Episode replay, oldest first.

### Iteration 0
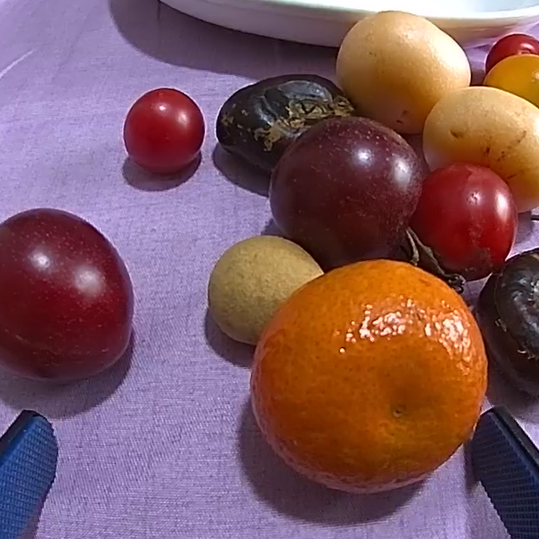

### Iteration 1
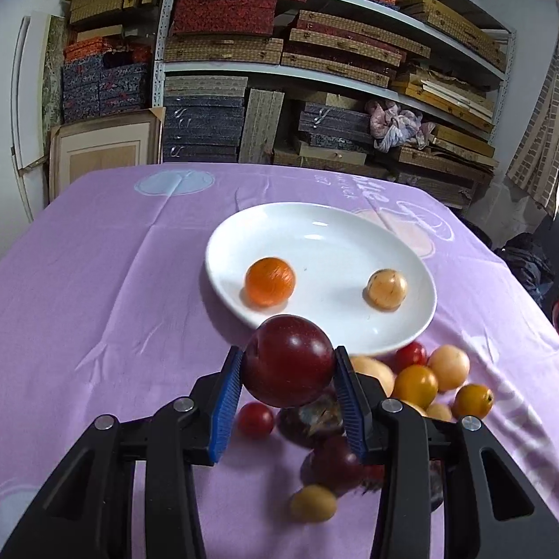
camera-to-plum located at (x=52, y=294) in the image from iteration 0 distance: 4 in.
